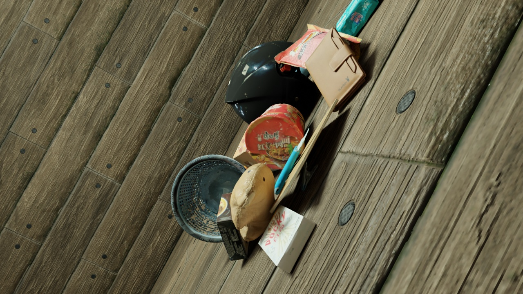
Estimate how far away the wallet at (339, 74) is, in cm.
73.5
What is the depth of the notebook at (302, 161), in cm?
71.0
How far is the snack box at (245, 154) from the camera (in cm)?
97.7
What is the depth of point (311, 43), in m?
0.82
